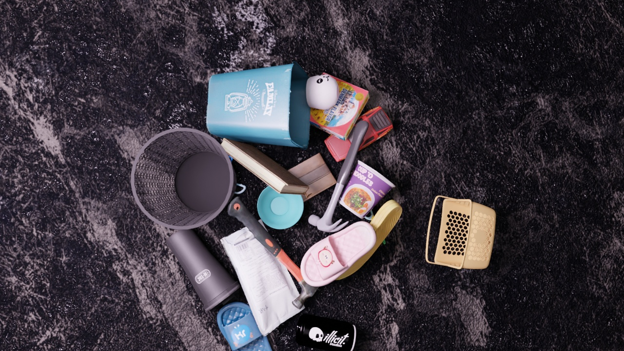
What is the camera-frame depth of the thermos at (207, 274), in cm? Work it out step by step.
Opposite edges: (174, 232), (224, 299)
True size across the line of sight ~ 21.4 cm
Apparent size = sqrt((224 - 174)**2 + (299 - 232)**2) = 84 px
Focal length ~ 450 px
Distance = focal length * true size / apparent size = 450 * 21.4 / 84 = 114.6 cm
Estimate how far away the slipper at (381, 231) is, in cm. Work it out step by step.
Opposite edges: (395, 200), (342, 279)
True size across the line of sight ~ 25.1 cm
Apparent size = sqrt((395 - 342)**2 + (279 - 200)**2) = 95 px
Distance = focal length * true size / apparent size = 450 * 25.1 / 95 = 118.9 cm
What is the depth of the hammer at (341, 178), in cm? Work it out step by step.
Opposite edges: (368, 122), (315, 226)
True size across the line of sight ~ 30.7 cm
Apparent size = sqrt((368 - 315)**2 + (226 - 122)**2) = 117 px
Distance = focal length * true size / apparent size = 450 * 30.7 / 117 = 118.1 cm
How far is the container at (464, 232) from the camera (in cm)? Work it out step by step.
Opposite edges: (459, 199), (459, 269)
True size across the line of sight ~ 19.0 cm
Apparent size = 269 - 199 = 70 px
Distance = focal length * true size / apparent size = 450 * 19.0 / 70 = 122.1 cm
